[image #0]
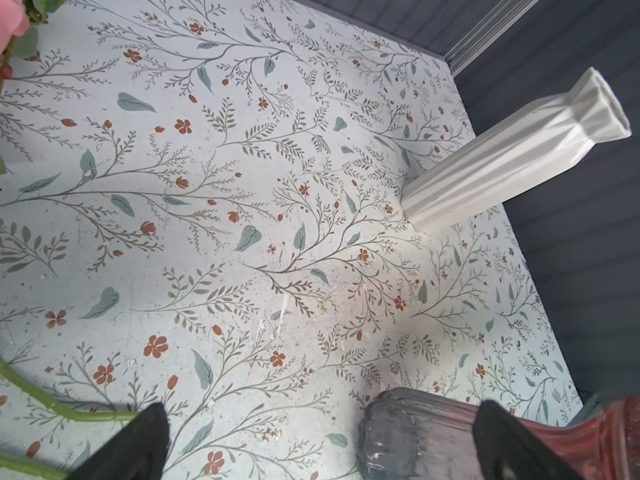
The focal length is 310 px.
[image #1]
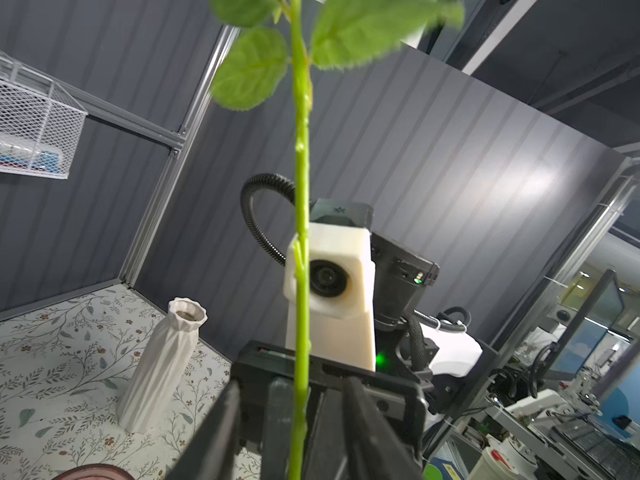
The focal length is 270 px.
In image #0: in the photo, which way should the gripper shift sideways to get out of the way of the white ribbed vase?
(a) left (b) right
(a) left
